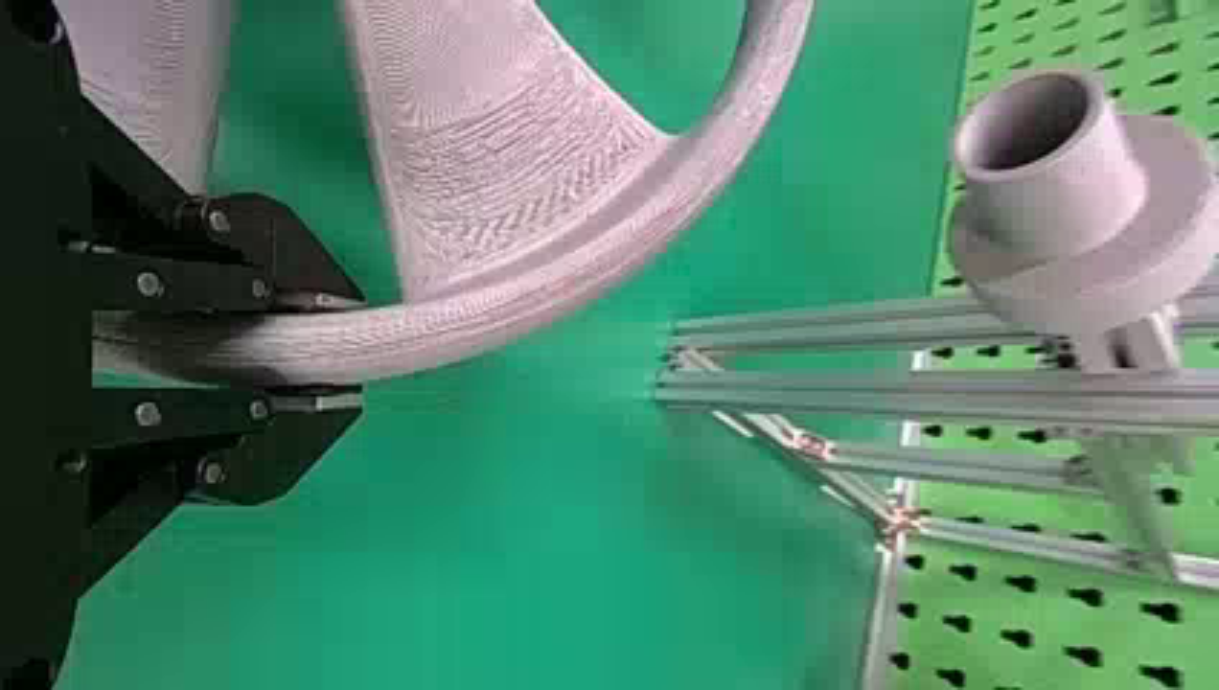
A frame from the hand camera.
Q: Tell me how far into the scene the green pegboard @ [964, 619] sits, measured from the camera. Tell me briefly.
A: 60cm or so.
